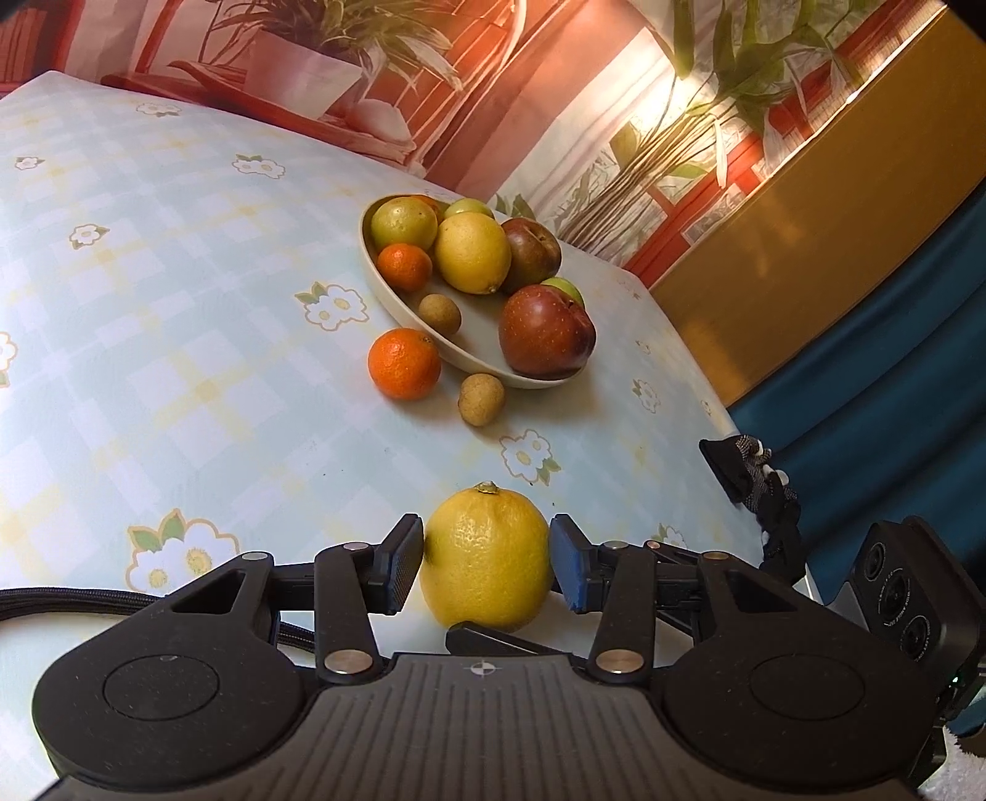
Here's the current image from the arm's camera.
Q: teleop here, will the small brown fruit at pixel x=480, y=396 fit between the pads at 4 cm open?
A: Yes
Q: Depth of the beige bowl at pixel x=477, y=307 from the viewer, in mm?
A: 335 mm
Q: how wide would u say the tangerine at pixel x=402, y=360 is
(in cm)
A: 3.7 cm
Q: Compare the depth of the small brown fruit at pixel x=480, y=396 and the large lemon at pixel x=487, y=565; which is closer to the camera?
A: The large lemon
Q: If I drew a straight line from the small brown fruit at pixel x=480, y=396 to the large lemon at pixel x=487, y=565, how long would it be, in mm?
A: 119 mm
